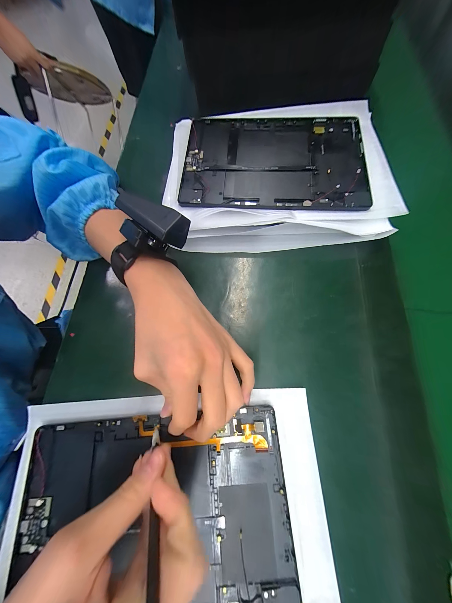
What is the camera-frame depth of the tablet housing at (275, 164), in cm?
26.4
